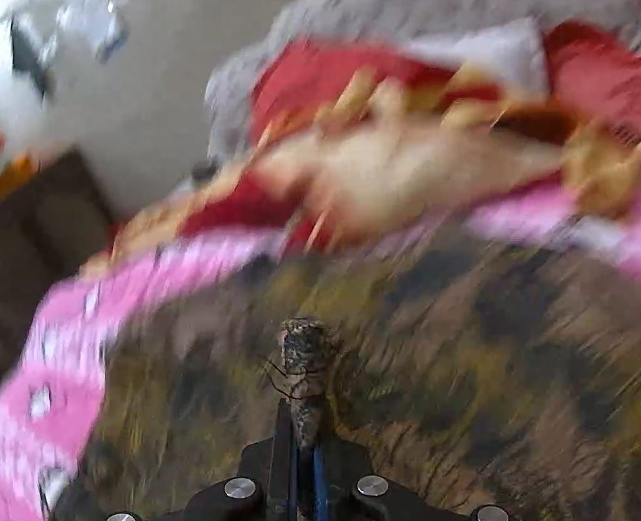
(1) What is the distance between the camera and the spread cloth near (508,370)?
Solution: 153 millimeters
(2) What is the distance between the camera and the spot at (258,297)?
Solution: 255 millimeters
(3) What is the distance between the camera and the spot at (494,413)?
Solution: 145 millimeters
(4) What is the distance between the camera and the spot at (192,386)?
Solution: 229 millimeters
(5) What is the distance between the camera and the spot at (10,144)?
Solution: 1568 millimeters
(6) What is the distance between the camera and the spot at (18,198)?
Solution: 1230 millimeters
